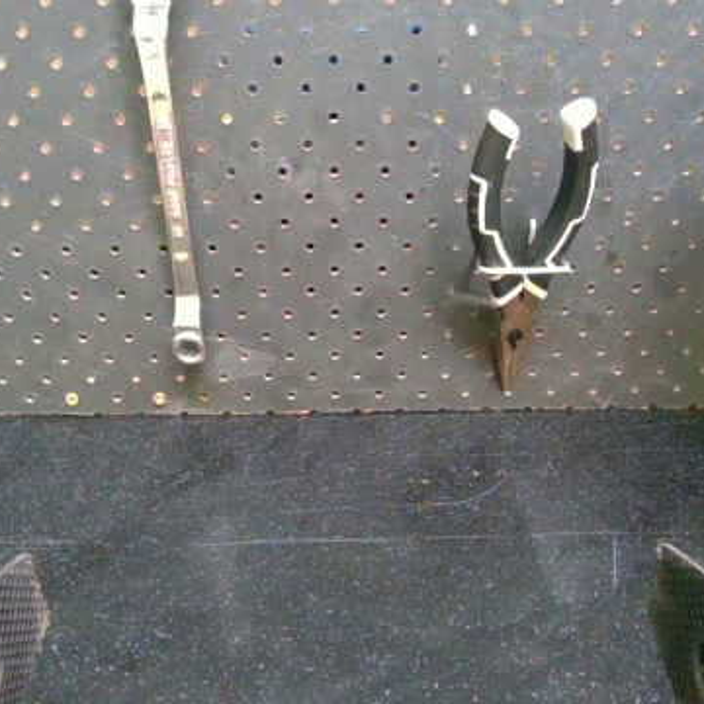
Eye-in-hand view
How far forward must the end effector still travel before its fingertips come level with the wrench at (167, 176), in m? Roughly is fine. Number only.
0.24
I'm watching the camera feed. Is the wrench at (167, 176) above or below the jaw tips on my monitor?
Above.
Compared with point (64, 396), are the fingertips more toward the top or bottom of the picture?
Bottom.
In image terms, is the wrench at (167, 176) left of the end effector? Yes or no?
Yes.
